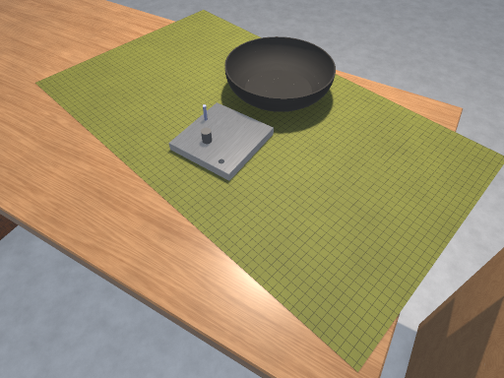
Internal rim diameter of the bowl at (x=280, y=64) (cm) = 17
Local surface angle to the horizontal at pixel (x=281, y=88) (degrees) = 0
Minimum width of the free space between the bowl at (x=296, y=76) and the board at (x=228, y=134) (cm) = 2
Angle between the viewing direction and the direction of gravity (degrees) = 39
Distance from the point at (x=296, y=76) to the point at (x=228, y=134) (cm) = 20
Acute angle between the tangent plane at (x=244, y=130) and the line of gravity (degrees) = 90
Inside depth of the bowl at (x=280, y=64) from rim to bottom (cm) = 5
